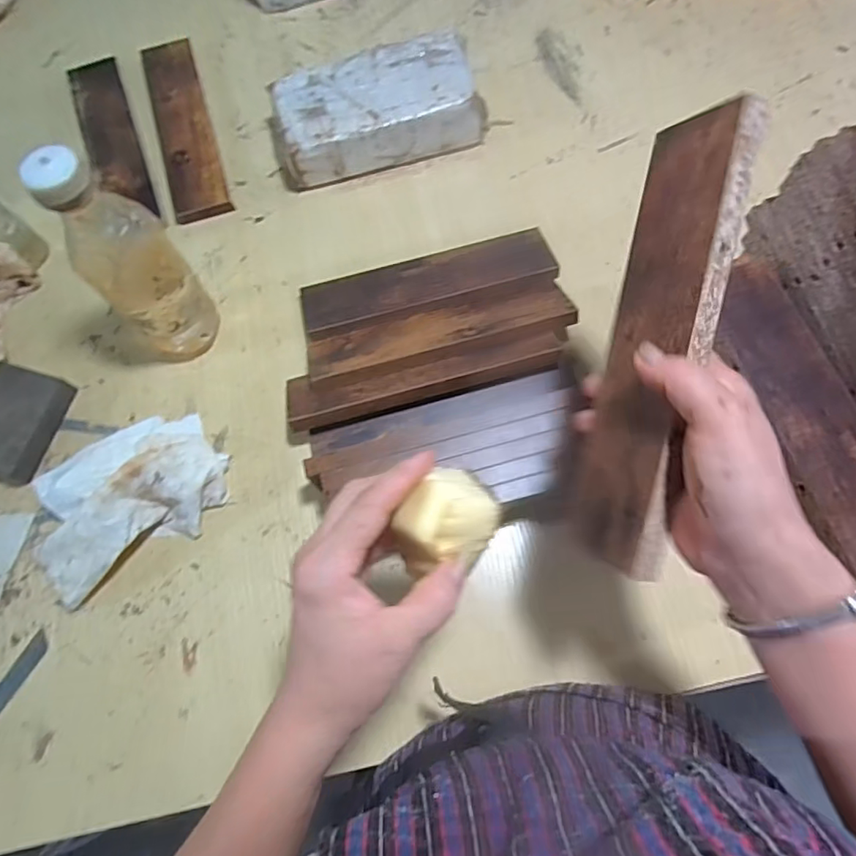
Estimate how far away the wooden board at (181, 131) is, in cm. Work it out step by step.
Edge pixels: (162, 44), (206, 218)
Actual span ≈ 20.0 cm
Span in the image = √((206 - 162)² + (218 - 44)²) = 179 px
Focal length ≈ 540 px
Distance from the camera = focal length × actual span / span in the image = 540 × 20.0 / 179 = 60.3 cm
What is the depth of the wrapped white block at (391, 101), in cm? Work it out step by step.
Edge pixels: (273, 137), (474, 84)
Actual span ≈ 22.1 cm
Span in the image = √((474 - 273)² + (137 - 84)²) = 208 px
Distance from the camera = focal length × actual span / span in the image = 540 × 22.1 / 208 = 57.4 cm
